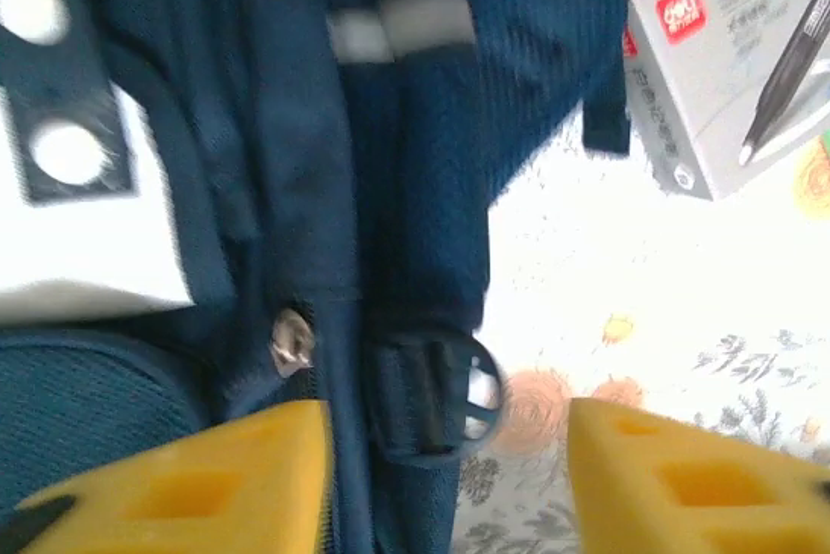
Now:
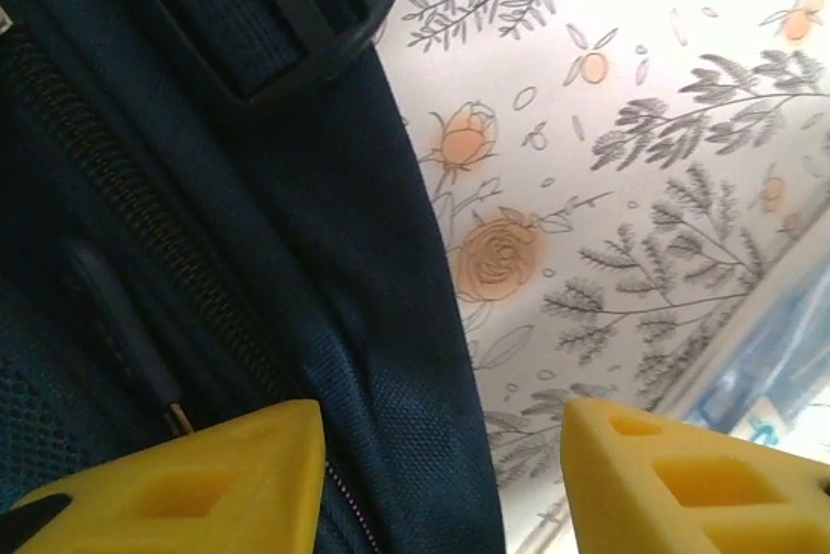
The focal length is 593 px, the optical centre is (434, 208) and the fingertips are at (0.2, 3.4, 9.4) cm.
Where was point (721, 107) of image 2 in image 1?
[790, 356]
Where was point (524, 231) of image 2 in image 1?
[634, 395]
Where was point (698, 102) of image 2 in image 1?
[776, 348]
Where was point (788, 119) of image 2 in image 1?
out of view
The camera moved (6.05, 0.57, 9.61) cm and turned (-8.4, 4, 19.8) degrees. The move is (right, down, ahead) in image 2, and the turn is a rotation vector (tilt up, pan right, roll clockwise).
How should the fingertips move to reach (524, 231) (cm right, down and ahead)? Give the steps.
Match in image 1: (634, 395)
Lens distortion: small
Corrected for the turn = (634, 395) rotated by (8.4, -4, -19.8) degrees = (619, 234)
Parallax in x = 619 − 524 = 95 px
Pixels from centre = 619 − 434 = 185 px
Depth = (focal length × move right − pixels from centre × move ahead) ÷ parallax = (593 × 6.05 − 185 × 9.61) ÷ 95 = (3587.65 − 1777.85) ÷ 95 = 1809.8 ÷ 95 = 19.1 cm
Right of the camera = (x − centre x) × depth ÷ focal length = (524 − 434) × 19.1 ÷ 593 = 2.9 cm
Down from the camera = (y − centre y) × depth ÷ focal length = (231 − 208) × 19.1 ÷ 593 = 0.7 cm
Offset = (right, down, depth) − fingertips = (2.9, 0.7, 19.1) − (0.2, 3.4, 9.4) = (2.7, -2.7, 9.7) cm
If I closed now, would that point be between the fingertips? no
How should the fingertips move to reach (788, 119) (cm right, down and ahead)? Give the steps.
Match in image 1: out of view, so can't triangulate
Depth by eye ≈ 21.9 cm
Right of the camera ≈ 13.2 cm
Down from the camera ≈ -3.4 cm
Offset = (right, down, depth) − fingertips = (13.2, -3.4, 21.9) − (0.2, 3.4, 9.4) = (13.0, -6.8, 12.5) cm
If I closed now, would that point be between the fingertips? no
